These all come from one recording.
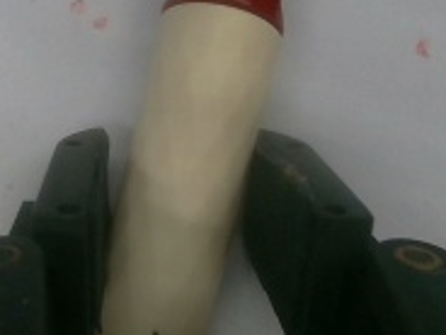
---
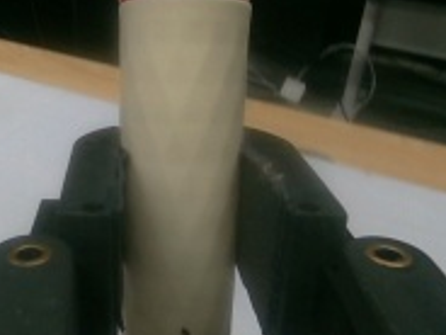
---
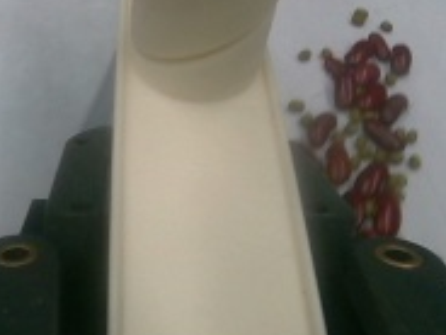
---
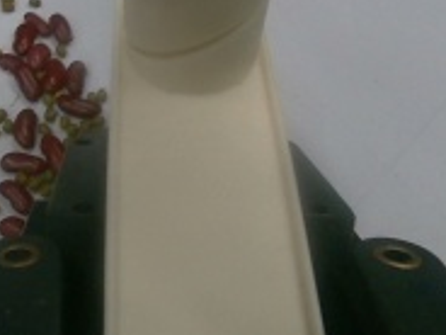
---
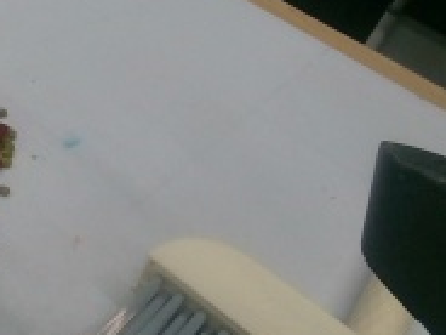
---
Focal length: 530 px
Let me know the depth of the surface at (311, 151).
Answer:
I'd say 321 mm.
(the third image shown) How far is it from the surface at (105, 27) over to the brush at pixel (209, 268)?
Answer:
Somewhere around 161 mm.
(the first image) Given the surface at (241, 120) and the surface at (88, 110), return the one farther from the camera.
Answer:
The surface at (88, 110) is deeper.
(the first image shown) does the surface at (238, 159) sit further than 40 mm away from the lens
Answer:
yes
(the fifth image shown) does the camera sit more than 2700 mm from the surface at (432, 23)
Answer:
no
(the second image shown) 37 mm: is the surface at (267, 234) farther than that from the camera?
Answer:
yes
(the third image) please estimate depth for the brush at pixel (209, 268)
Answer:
I'd say 76 mm.
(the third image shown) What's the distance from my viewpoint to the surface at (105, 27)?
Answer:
Looks like 213 mm.
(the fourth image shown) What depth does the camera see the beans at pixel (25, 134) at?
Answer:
The beans at pixel (25, 134) sits about 179 mm away.
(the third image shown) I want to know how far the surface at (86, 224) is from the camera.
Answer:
Looks like 79 mm.
